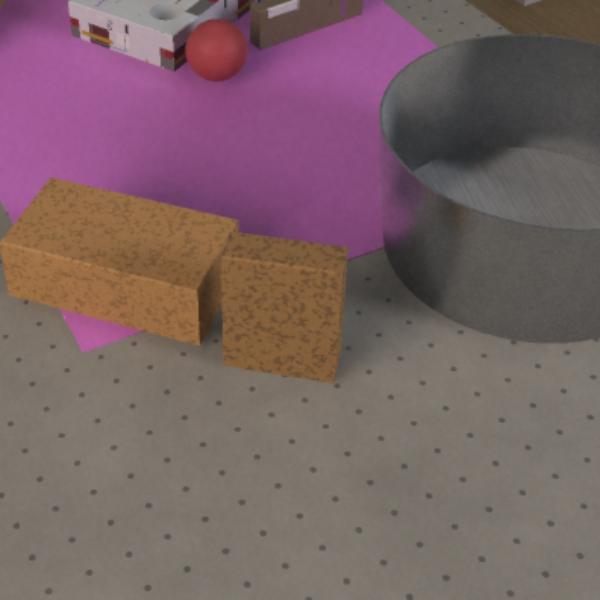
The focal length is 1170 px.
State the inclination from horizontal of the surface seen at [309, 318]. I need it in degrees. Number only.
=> 90
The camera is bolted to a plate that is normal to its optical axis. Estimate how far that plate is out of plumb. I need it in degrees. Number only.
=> 44
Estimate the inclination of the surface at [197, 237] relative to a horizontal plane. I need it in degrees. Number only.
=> 0
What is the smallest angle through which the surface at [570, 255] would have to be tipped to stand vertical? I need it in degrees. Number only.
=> 4
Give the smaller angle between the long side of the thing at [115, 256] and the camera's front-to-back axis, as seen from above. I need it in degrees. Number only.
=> 74
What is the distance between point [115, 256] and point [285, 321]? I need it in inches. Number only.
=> 3
